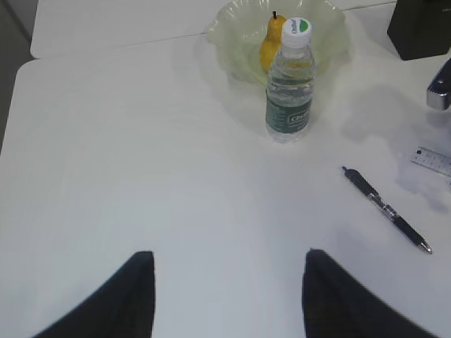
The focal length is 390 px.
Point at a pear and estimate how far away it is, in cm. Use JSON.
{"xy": [272, 42], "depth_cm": 58.1}
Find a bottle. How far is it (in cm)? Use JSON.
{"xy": [292, 72], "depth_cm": 45.1}
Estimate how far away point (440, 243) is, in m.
0.46
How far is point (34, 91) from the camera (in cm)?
65.8
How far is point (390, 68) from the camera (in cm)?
61.4
